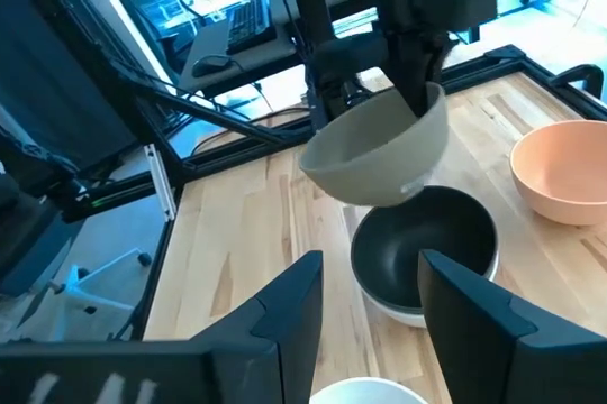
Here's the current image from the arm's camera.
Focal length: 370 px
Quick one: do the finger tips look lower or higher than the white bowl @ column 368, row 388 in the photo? Higher
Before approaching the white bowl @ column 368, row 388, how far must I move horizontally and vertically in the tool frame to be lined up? Right 13 millimeters, then down 207 millimeters
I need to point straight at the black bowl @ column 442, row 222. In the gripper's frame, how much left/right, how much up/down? Right 102 millimeters, then down 108 millimeters
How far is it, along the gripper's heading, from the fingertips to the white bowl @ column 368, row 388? ~143 millimeters
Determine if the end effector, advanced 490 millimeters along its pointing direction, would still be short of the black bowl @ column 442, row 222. No
